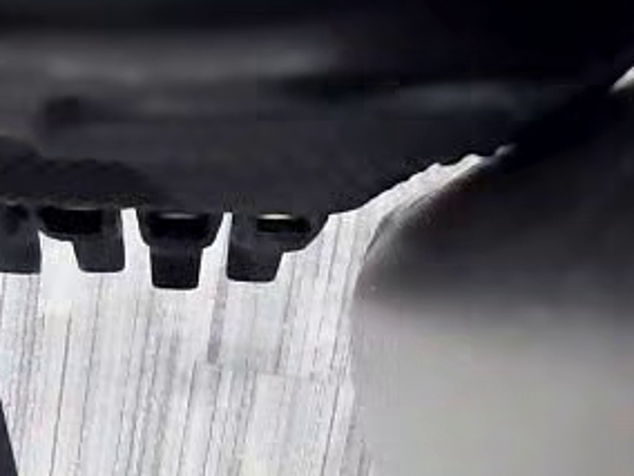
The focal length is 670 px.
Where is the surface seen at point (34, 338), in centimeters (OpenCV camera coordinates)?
(-25.0, 8.8, 56.4)

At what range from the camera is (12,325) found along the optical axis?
1.828 feet

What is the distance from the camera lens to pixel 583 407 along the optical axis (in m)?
0.07

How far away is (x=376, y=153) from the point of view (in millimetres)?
71

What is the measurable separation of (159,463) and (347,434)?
172 mm

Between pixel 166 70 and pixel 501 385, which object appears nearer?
pixel 166 70

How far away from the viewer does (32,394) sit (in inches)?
22.40

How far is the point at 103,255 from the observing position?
0.403ft

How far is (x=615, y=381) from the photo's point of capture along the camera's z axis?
0.06 meters

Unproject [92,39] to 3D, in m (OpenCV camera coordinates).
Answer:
(-0.017, -0.015, 0.052)

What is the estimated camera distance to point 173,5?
52 mm

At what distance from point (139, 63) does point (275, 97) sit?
0.01 metres

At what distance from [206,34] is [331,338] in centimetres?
54.3

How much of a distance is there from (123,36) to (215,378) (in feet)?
1.82

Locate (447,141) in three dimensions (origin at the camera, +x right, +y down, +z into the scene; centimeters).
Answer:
(1.2, -0.9, 7.0)

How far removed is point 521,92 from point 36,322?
568mm

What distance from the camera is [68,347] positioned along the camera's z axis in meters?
0.57

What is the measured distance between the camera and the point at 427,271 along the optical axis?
0.09m
